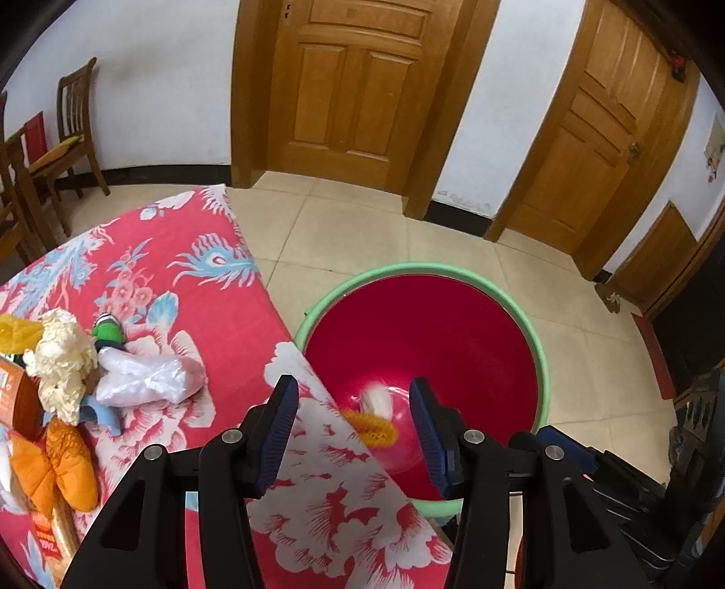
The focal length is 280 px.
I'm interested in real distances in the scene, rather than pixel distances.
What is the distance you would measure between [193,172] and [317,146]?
0.673 meters

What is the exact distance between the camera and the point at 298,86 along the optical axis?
0.993 meters

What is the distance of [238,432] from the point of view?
7.6 cm

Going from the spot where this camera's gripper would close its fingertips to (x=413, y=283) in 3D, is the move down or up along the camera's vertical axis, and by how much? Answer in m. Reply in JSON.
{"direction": "up", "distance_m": 0.064}

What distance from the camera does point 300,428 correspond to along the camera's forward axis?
15.2cm

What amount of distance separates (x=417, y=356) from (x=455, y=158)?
3.379 ft

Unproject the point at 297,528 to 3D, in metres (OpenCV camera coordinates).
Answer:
(-0.032, 0.118, 0.115)

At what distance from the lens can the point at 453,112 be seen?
87.1 cm

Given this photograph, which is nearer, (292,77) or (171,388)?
(171,388)

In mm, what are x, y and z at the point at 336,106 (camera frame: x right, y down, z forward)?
(-93, -970, 1077)

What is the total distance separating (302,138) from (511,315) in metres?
1.369

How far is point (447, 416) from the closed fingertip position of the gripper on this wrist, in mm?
53

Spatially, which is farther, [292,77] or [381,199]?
[381,199]

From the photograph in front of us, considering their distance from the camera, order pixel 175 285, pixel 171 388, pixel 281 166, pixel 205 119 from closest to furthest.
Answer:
pixel 171 388 → pixel 175 285 → pixel 205 119 → pixel 281 166

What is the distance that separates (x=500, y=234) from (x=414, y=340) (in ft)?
4.466

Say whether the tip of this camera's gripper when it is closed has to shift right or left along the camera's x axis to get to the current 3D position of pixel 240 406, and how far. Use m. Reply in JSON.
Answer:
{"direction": "left", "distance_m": 0.069}

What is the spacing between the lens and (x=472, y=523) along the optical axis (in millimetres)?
45

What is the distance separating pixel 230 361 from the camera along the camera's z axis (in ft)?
0.552

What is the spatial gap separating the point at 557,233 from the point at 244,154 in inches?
73.29

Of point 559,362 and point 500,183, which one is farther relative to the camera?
point 500,183

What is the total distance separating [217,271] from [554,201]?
5.787ft

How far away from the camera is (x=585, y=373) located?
94.5 centimetres

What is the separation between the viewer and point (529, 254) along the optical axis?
1.384 meters

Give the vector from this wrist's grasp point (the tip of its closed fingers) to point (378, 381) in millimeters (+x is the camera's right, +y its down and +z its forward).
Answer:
(36, 79, 304)

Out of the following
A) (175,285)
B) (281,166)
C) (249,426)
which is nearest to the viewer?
(249,426)

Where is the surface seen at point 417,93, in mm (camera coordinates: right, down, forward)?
(283, -999, 981)

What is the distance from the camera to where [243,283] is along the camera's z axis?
0.208m
